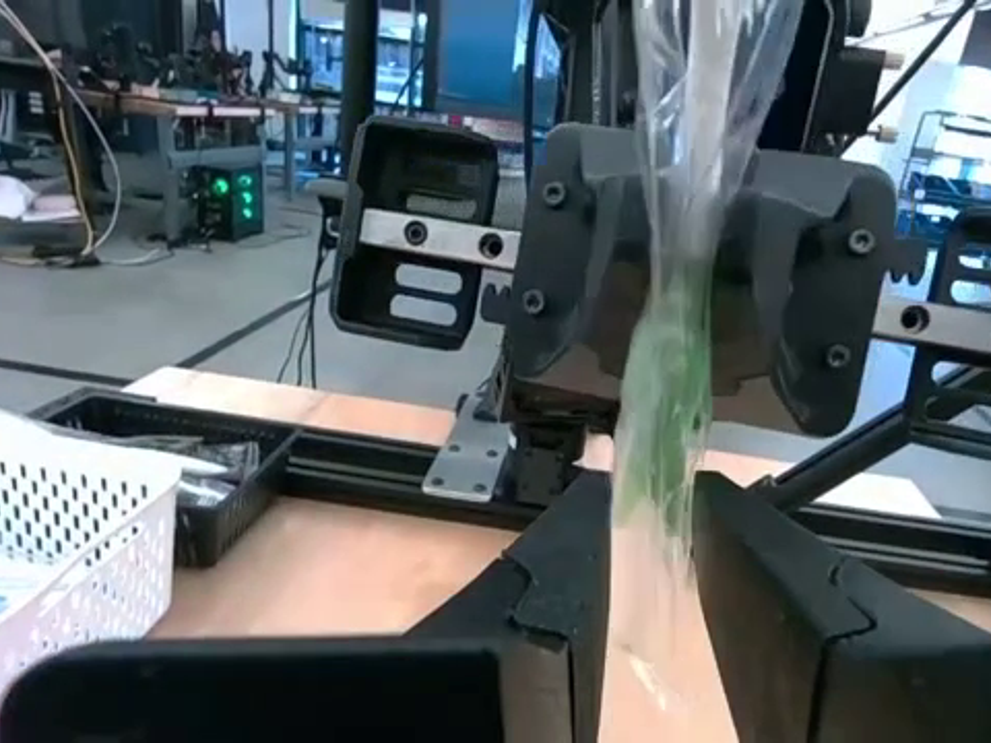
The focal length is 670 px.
I need the offset from my fingertips to the white basket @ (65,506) along my own left/right, up/down and forward/back axes. In millimetres, please. 289 millimetres left, 130 millimetres down and 210 millimetres forward
